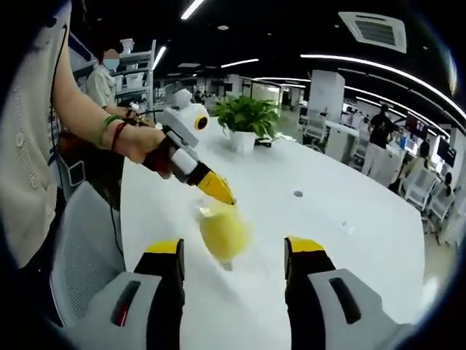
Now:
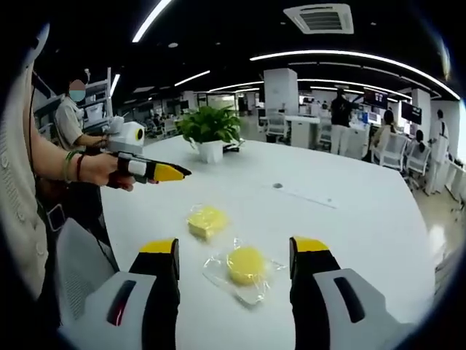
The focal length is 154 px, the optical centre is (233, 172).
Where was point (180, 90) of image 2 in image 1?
[226, 72]
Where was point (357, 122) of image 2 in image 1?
[394, 145]
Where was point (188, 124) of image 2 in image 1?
[225, 110]
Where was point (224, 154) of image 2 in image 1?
[255, 146]
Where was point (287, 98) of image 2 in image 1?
[331, 103]
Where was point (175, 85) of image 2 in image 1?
[221, 67]
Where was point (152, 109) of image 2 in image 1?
[195, 85]
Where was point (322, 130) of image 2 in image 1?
[359, 145]
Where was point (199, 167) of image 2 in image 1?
[227, 155]
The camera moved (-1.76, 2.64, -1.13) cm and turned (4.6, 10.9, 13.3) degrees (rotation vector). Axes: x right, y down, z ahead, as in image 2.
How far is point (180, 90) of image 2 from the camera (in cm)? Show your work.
Match in image 1: (226, 72)
Lens distortion: too large to triangulate
Depth ≈ 535.3 cm
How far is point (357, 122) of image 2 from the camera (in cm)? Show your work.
Match in image 1: (394, 145)
Lens distortion: too large to triangulate
Depth ≈ 362.1 cm
